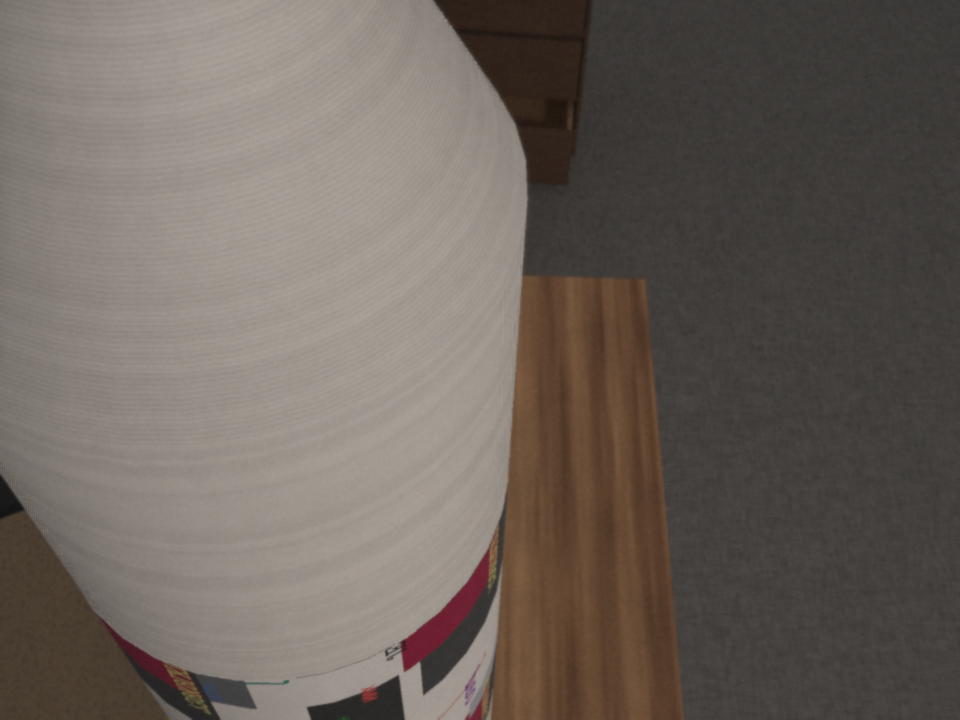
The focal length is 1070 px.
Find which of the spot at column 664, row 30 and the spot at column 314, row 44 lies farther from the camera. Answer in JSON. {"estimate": "spot at column 664, row 30"}
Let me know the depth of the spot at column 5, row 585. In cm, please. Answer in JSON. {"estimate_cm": 35.5}
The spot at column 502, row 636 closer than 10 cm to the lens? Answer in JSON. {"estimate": false}
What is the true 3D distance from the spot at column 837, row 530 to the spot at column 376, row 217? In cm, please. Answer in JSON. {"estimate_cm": 142.0}
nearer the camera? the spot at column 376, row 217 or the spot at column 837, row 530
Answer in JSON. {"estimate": "spot at column 376, row 217"}
